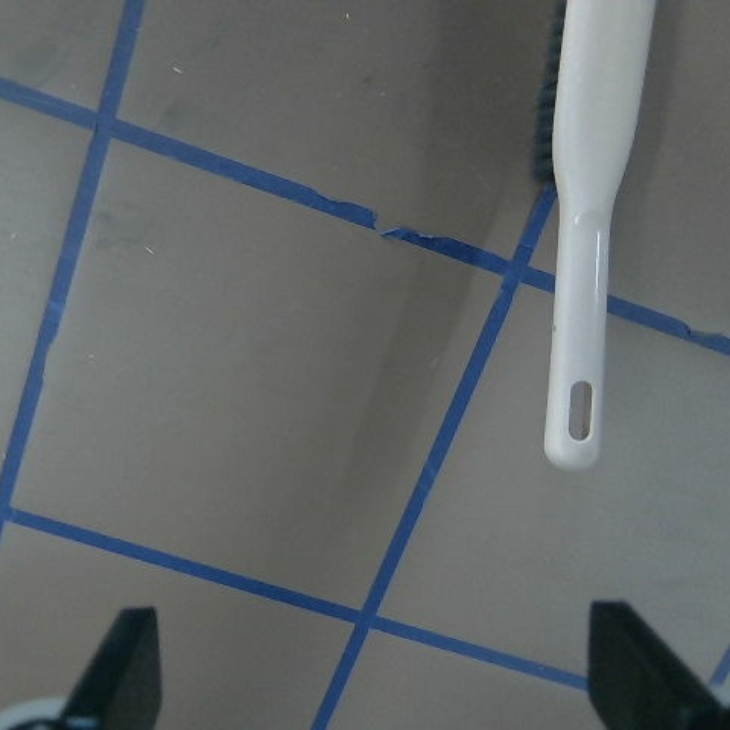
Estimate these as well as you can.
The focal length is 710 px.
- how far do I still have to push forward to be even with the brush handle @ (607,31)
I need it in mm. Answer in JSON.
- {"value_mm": 173}
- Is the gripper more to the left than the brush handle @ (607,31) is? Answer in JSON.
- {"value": true}
